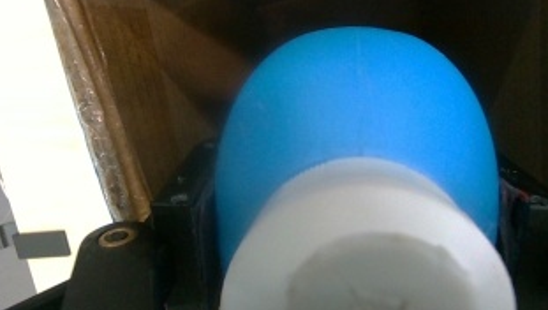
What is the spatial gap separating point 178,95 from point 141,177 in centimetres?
2.4

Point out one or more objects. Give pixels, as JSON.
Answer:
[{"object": "blue-and-white foam bulb", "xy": [358, 145]}]

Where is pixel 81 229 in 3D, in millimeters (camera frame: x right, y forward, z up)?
(-147, 309, -57)

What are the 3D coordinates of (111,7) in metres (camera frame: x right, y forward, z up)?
(-0.033, 0.080, 0.031)

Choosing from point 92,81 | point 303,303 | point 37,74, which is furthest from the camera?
point 37,74

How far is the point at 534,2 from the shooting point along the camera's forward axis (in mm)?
85

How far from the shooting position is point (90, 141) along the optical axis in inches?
2.99

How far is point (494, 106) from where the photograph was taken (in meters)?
0.103

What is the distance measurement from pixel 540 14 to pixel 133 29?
9.5 cm

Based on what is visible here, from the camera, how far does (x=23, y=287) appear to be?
1.220 meters

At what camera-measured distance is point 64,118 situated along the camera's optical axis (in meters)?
0.286

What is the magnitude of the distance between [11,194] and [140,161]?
300 millimetres

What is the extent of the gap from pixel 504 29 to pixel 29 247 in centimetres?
35.4

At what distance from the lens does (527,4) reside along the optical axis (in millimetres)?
89

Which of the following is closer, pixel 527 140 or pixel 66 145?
pixel 527 140

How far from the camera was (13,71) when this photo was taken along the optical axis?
0.284 m

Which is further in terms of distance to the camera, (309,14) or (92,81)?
(309,14)

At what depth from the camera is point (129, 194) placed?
0.069 meters
